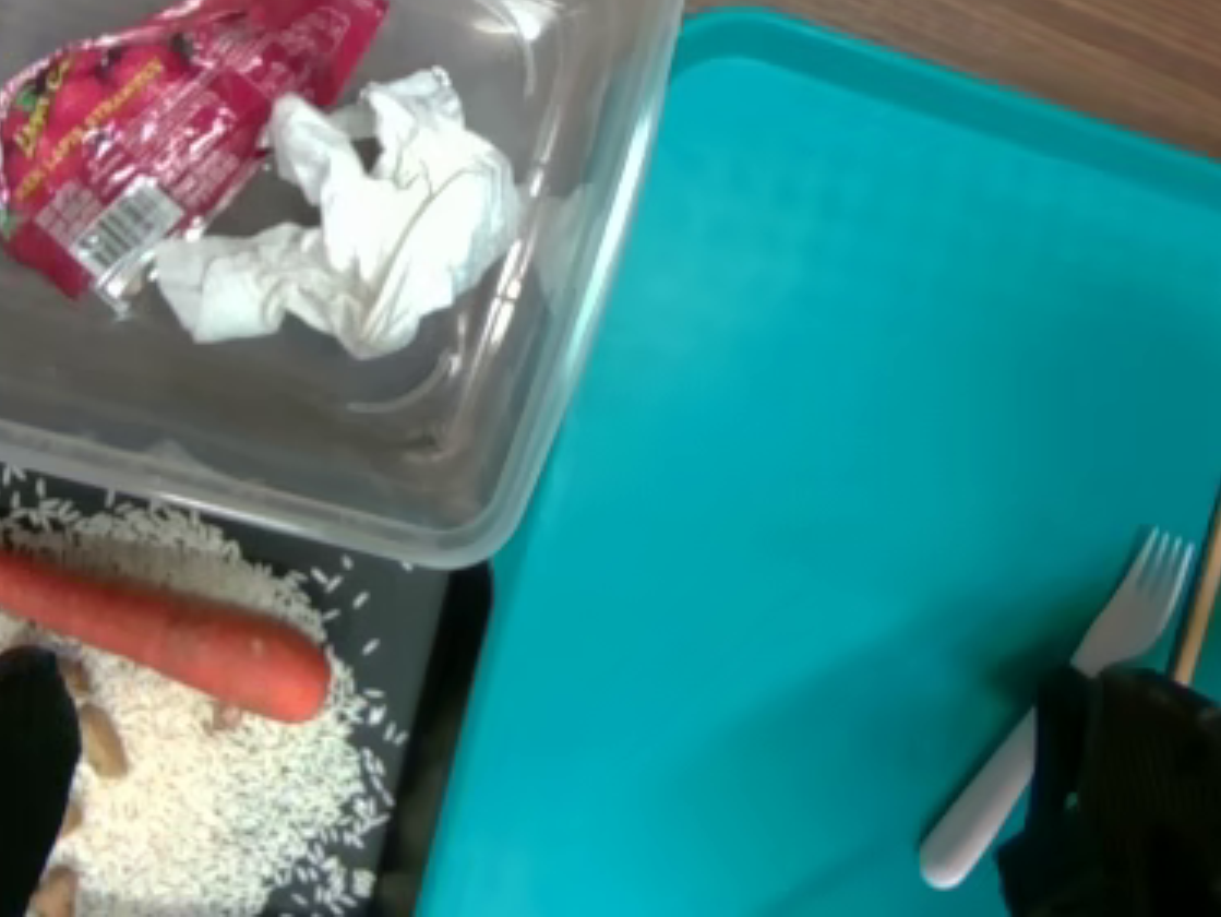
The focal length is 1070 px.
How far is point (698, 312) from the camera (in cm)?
38.2
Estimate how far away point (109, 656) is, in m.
0.35
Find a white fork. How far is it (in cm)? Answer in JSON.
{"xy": [1127, 623], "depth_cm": 41.6}
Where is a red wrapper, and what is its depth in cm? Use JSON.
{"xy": [103, 152], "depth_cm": 32.2}
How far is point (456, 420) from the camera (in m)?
0.36
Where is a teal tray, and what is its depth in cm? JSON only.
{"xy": [977, 316], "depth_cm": 40.1}
